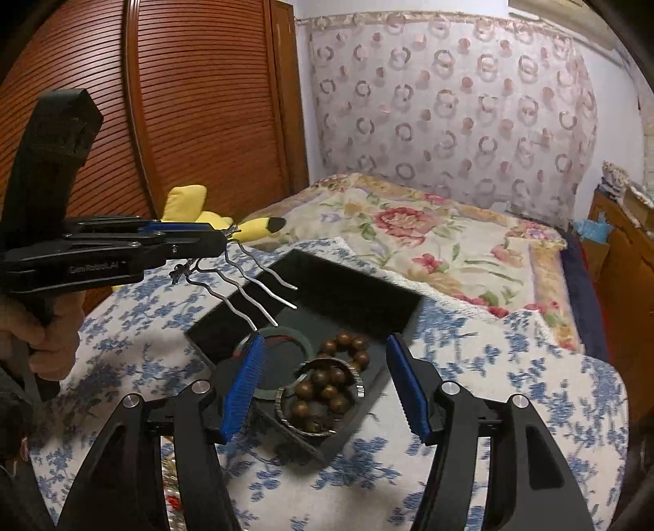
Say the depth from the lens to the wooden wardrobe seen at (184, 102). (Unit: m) 0.647 m
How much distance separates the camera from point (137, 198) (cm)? 66.9 cm
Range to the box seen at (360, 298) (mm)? 209 mm
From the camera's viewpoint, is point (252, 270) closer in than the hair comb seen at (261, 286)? no
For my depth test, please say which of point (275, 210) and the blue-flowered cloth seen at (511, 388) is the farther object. point (275, 210)
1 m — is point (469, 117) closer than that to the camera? no
